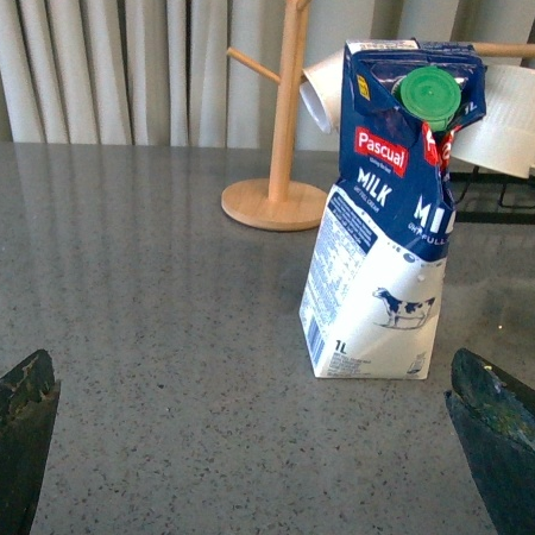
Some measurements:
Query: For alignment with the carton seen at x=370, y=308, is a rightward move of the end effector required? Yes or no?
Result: yes
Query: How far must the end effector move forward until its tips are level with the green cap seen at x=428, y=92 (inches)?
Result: 6.4
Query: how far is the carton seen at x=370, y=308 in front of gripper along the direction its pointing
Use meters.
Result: 0.138
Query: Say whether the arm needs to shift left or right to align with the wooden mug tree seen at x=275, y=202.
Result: right
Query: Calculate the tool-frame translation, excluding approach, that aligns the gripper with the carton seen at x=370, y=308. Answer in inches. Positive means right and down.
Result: 3.4, 3.5
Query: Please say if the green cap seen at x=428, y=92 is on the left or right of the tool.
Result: right
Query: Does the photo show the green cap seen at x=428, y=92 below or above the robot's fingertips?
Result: above
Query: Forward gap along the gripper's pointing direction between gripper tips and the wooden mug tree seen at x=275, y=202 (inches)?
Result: 16.1
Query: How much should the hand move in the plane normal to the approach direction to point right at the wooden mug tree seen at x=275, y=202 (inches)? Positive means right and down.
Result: 2.9, 5.6
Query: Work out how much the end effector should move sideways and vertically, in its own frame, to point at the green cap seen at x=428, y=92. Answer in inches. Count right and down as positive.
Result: 4.0, -0.9
